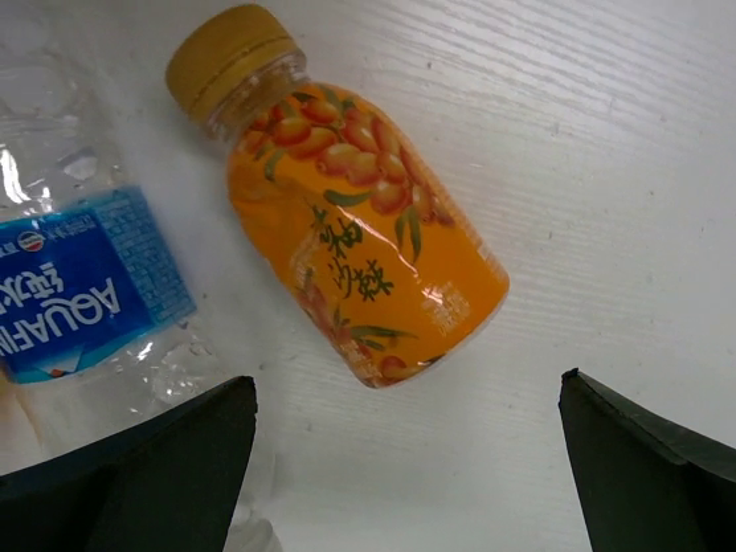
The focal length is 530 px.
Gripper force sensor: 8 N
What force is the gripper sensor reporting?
The gripper sensor is reporting 8 N.
Work out how far left or right the orange bottle at x=358, y=248 is from the claw.
1.3 centimeters left
Looking down the gripper's axis, how far ahead of the tips is the orange bottle at x=358, y=248?
2.7 centimeters
distance from fingertips to the blue-label bottle at x=81, y=289?
9.4 centimeters
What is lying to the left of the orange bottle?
A clear bottle with a blue label
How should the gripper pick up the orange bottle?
Close the jaws gently around the middle of its body so it isn't crushed.
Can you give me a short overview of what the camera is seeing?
Two plastic bottles are lying on a pale surface with a faint wood-grain pattern. One has an orange wrapper with berries printed on it, and the other is clear with a blue Aquafina label. Two dark gripper fingers reach in from the lower corners.
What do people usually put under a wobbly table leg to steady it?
Folded paper or cardboard
